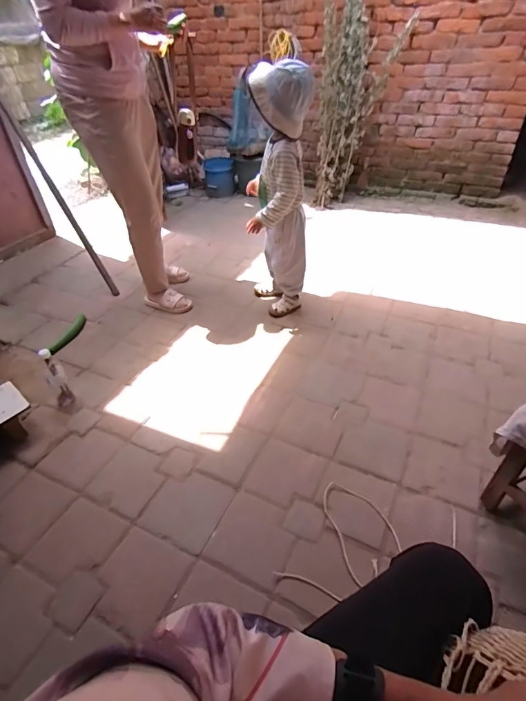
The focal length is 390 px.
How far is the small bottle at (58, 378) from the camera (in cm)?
135.9
